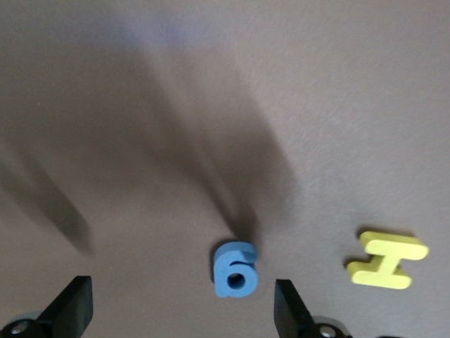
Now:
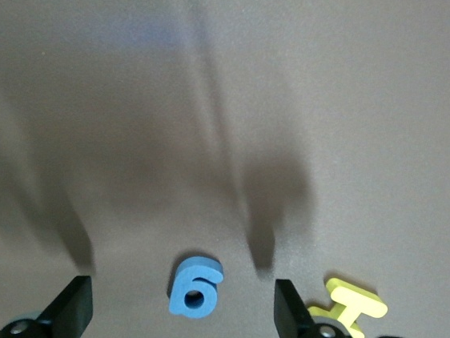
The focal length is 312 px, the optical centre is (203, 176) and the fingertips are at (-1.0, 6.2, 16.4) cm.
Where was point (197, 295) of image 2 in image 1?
[238, 276]
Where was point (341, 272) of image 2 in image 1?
[373, 224]
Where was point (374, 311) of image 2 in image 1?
[414, 254]
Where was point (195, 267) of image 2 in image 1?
[229, 253]
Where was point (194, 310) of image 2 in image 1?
[239, 290]
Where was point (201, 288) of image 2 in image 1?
[239, 270]
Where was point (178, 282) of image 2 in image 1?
[218, 269]
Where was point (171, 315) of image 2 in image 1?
[220, 298]
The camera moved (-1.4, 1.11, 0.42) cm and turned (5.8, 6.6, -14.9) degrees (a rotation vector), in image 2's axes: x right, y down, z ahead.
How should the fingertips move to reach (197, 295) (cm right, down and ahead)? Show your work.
In image 1: (238, 276)
Lens distortion: small
Corrected for the turn = (238, 276) rotated by (-5.8, -6.6, 14.9) degrees = (171, 313)
Disparity in x = 171 − 197 = -26 px
Pixels from centre = 171 − 203 = -32 px
Depth = (focal length × move right − pixels from centre × move ahead) / disparity = (312 × (-1.4) − (-32) × 0.42) / (-26) = (-436.8 − (-13.44)) / (-26) = -423.36 / (-26) = 16.3 cm
Right of the camera = (x − centre x) × depth / focal length = (197 − 203) × 16.3 / 312 = -0.3 cm
Down from the camera = (y − centre y) × depth / focal length = (295 − 176) × 16.3 / 312 = 6.2 cm
From the fingertips = (right, down, depth) − fingertips = (-0.3, 6.2, 16.3) − (-1.0, 6.2, 16.4) = (0.7, 0.0, -0.1) cm
Between the fingers? yes
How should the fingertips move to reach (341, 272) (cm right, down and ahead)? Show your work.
In image 1: (373, 224)
Lens distortion: small
Corrected for the turn = (373, 224) rotated by (-5.8, -6.6, 14.9) degrees = (312, 290)
Disparity in x = 312 − 341 = -29 px
Pixels from centre = 312 − 203 = 109 px
Depth = (focal length × move right − pixels from centre × move ahead) / disparity = (312 × (-1.4) − 109 × 0.42) / (-29) = (-436.8 − 45.78) / (-29) = -482.58 / (-29) = 16.6 cm
Right of the camera = (x − centre x) × depth / focal length = (341 − 203) × 16.6 / 312 = 7.3 cm
Down from the camera = (y − centre y) × depth / focal length = (272 − 176) × 16.6 / 312 = 5.1 cm
From the fingertips = (right, down, depth) − fingertips = (7.3, 5.1, 16.6) − (-1.0, 6.2, 16.4) = (8.3, -1.1, 0.2) cm
Between the fingers? no
